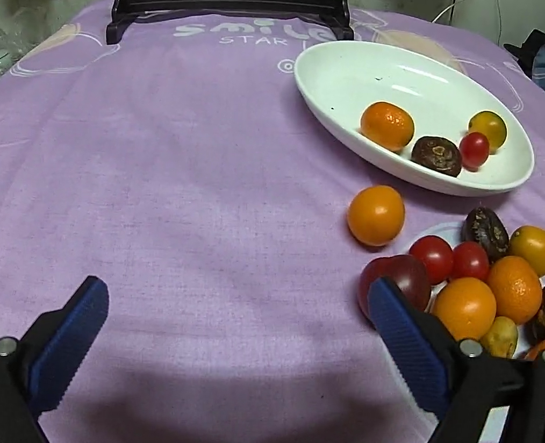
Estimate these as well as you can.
**For the point at (401, 144) and the point at (70, 409), whose distance to the camera is larger?**
point at (401, 144)

**For the point at (227, 90) and the point at (123, 108), whose distance to the camera is larger?**
point at (227, 90)

**The point at (401, 144) is how far from the point at (303, 274) (mm)? Leave out the unit.**
131

**120 millimetres — is the point at (57, 191) closer than that to the camera? Answer yes or no.**
No

**depth of the point at (303, 274)
Answer in mm. Leave out the unit.**
184

